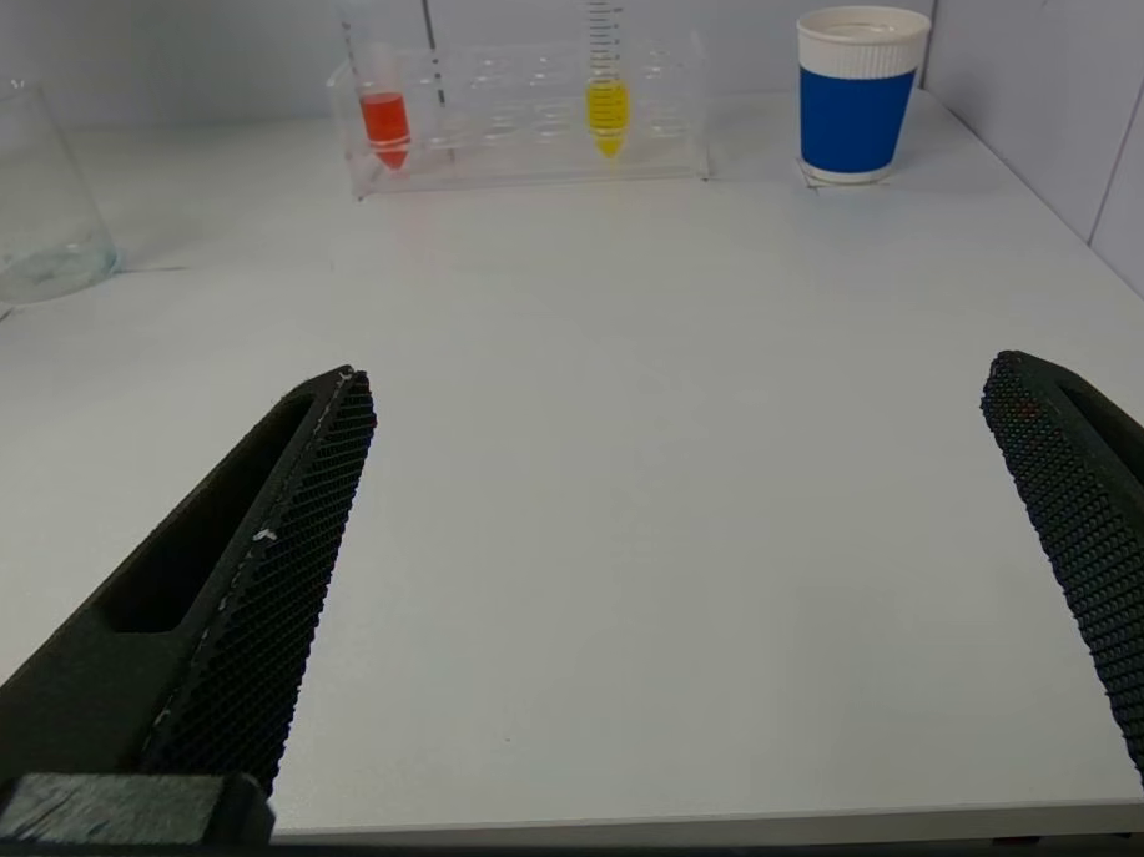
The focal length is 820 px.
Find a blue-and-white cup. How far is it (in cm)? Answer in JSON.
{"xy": [862, 41], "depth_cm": 45.5}
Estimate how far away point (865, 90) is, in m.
0.473
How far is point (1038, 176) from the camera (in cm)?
50.1
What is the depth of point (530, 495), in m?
0.313
